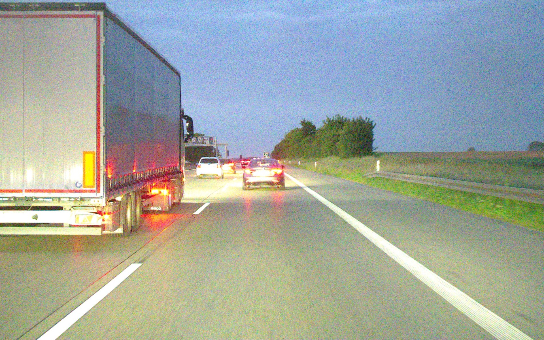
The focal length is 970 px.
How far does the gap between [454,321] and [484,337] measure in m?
0.90

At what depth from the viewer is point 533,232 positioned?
1952 centimetres

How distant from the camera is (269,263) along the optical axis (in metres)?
14.2

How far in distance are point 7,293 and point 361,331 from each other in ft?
15.0

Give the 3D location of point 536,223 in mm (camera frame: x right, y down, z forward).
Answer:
(5723, 1209, 20893)

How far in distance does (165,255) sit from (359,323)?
6697 millimetres

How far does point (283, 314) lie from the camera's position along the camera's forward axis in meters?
9.56

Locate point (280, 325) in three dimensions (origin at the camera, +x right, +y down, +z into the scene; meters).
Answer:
(0.09, 1.46, 9.00)

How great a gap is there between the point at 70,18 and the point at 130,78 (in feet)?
10.7

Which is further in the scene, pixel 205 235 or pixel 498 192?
pixel 498 192

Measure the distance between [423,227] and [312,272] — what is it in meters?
8.24

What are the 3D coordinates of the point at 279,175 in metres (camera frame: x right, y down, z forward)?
(0.40, 0.39, 41.45)

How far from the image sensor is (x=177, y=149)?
83.8 ft

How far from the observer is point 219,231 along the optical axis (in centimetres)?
2007

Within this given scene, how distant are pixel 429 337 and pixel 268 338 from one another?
55.1 inches

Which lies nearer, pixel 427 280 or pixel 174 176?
pixel 427 280

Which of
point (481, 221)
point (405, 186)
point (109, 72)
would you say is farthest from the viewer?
point (405, 186)

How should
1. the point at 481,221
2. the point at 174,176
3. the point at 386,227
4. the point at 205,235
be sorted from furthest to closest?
the point at 174,176 > the point at 481,221 > the point at 386,227 > the point at 205,235

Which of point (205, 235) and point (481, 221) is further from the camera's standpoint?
point (481, 221)

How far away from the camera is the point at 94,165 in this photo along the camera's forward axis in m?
13.8

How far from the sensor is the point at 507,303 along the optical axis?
10.2m

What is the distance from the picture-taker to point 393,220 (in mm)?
23124

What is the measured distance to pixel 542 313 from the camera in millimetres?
9531
